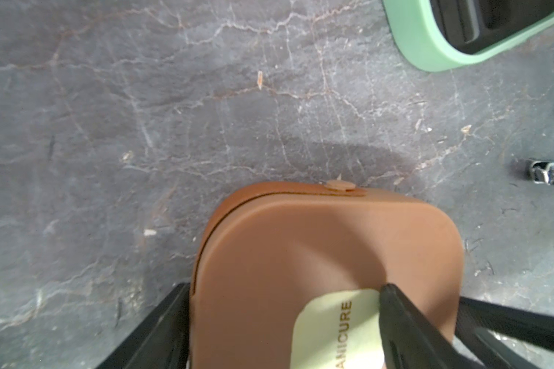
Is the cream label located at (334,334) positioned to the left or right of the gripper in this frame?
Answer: Right
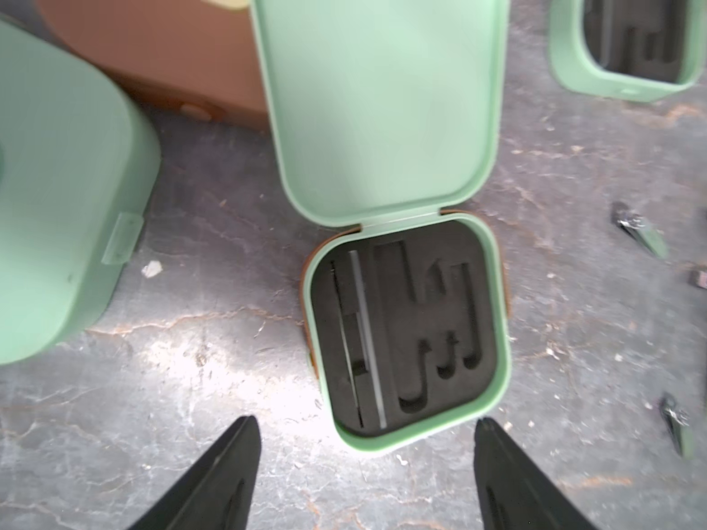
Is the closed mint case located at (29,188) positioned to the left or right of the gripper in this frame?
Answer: Left
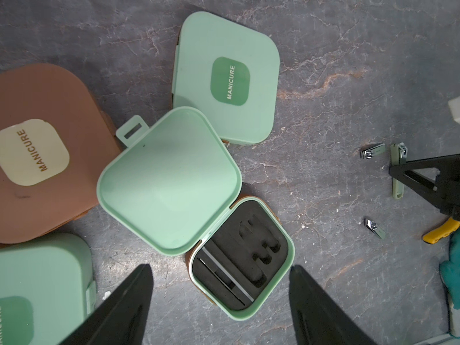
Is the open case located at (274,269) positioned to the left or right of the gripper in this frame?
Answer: Right
